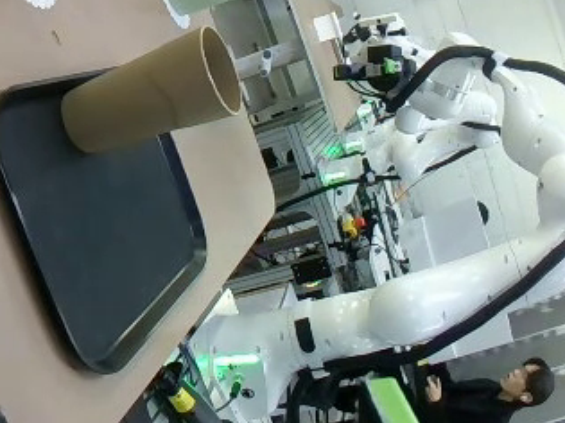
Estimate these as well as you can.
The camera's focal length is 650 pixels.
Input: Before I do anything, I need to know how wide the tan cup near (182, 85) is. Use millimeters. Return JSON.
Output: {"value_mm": 71}
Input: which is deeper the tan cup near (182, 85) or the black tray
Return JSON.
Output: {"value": "black tray"}
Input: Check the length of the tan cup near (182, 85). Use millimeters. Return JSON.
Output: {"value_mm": 169}
